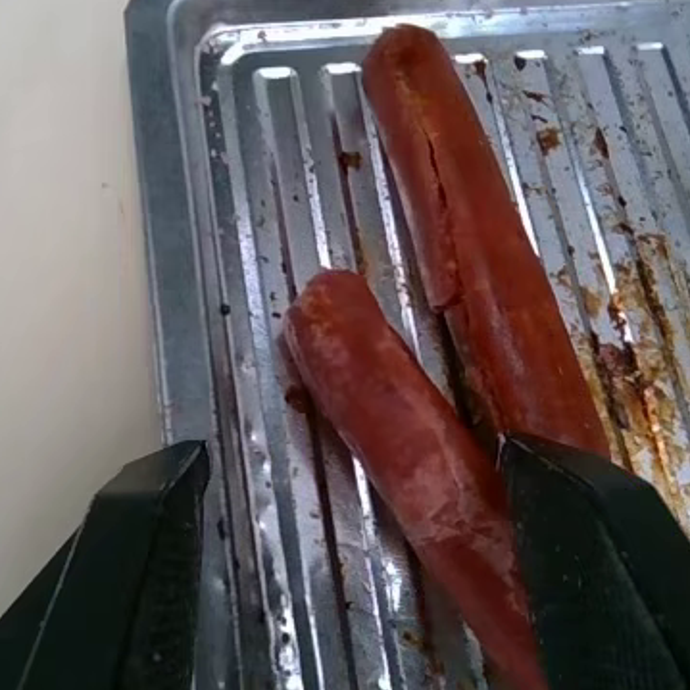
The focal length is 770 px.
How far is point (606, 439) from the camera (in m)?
0.12
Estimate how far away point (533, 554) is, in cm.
10.3
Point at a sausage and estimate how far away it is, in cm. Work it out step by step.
Position in the image: (483, 277)
Edges: (422, 276), (523, 232)
Size in the image = √((523 - 422)² + (276 - 232)²) = 110 px
Actual size ≈ 1.8 cm
Depth = focal length · actual size / size in the image = 770 · 1.8 / 110 = 12.6 cm
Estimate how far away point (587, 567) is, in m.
0.08
